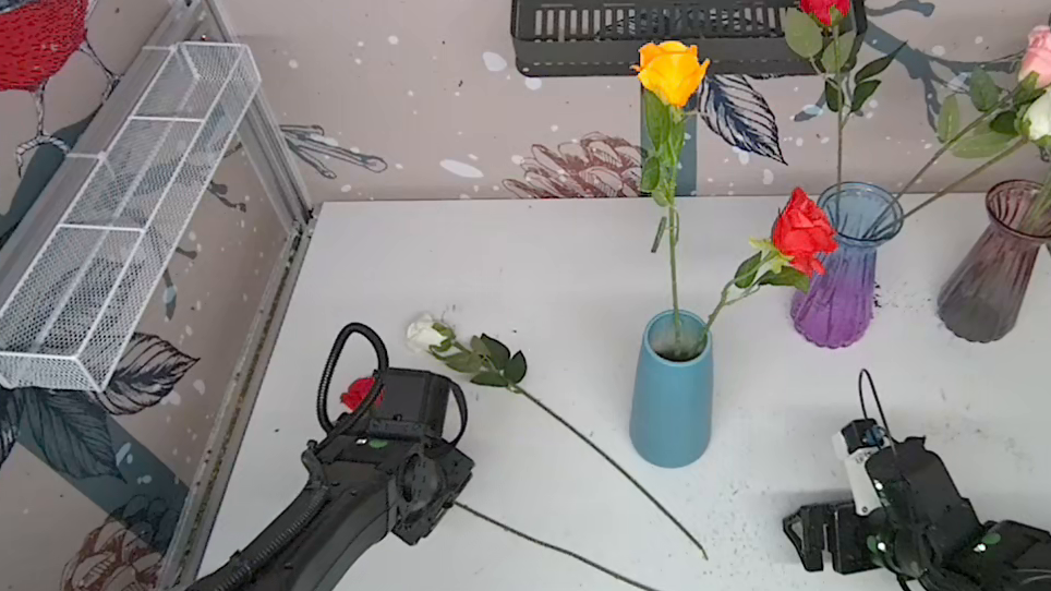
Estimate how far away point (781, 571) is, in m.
0.871
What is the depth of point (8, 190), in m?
0.730
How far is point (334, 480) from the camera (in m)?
0.599
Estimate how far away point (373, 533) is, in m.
0.604
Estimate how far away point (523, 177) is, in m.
1.269
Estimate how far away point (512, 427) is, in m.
0.994
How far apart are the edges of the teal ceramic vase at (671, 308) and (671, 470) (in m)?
0.231
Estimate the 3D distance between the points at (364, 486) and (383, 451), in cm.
5.0
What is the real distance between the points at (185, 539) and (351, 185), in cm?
56.7
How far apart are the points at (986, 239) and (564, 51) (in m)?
0.572
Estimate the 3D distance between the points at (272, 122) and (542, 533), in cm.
72.6
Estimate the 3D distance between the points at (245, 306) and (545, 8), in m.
0.620
